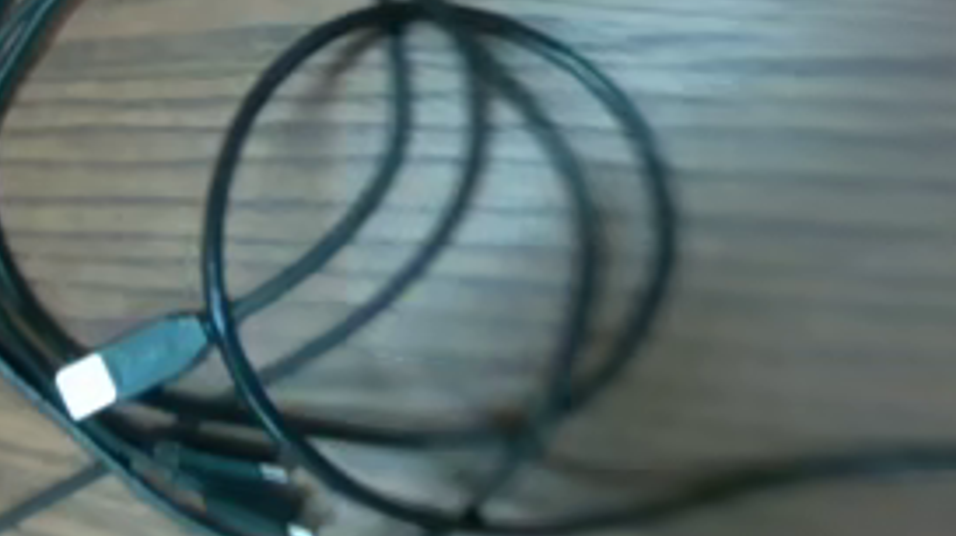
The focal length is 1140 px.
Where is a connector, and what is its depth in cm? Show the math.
Location: (148, 359)
Endpoints: (61, 401), (202, 330)
Apparent span = √((202 − 61)² + (401 − 330)²) = 158 px
Real span ≈ 4.2 cm
Depth = focal length × real span ÷ apparent span = 1140 × 4.2 ÷ 158 = 30.3 cm
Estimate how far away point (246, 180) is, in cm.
29.9
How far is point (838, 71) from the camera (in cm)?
26.2
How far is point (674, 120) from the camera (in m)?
0.27
